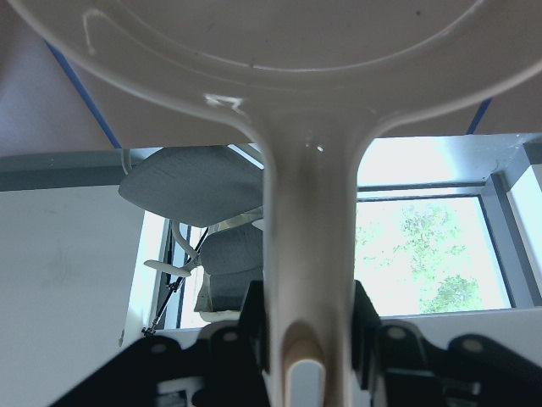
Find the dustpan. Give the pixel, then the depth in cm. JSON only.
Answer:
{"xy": [279, 50], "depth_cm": 17.6}

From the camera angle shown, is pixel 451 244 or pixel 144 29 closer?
pixel 144 29

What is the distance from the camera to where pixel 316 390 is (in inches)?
9.28

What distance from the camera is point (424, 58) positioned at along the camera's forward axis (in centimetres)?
16.3

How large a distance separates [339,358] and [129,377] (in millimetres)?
70

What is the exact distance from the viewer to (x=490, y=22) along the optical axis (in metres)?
0.152

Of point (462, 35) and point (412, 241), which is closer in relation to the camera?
point (462, 35)

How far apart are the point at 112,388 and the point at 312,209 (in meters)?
0.079

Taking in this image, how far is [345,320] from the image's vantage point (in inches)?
5.28

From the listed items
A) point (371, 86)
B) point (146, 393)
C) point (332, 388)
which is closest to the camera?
point (146, 393)

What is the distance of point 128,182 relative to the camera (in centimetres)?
102.2

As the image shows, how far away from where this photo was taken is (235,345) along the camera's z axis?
103 millimetres

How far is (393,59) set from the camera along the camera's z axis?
172mm

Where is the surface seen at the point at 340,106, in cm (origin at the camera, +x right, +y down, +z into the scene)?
(2.3, -3.5, 14.5)

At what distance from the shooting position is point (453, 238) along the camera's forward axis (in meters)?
2.270

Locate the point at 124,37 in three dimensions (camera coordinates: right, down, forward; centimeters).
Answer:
(-6.0, -6.5, 15.6)

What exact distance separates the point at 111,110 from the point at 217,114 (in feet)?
1.277

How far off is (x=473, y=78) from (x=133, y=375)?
0.450 feet
